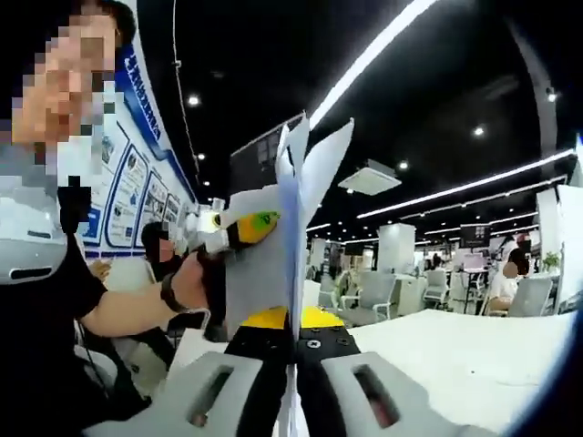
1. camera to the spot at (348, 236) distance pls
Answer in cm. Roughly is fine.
Around 562 cm.
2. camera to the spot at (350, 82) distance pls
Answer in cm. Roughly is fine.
Around 140 cm.
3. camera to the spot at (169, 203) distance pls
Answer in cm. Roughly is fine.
Around 321 cm.
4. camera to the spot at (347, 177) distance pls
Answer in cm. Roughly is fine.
Around 330 cm.
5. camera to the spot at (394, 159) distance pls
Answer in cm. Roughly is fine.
Around 297 cm.
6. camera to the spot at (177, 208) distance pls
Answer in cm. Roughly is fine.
Around 375 cm.
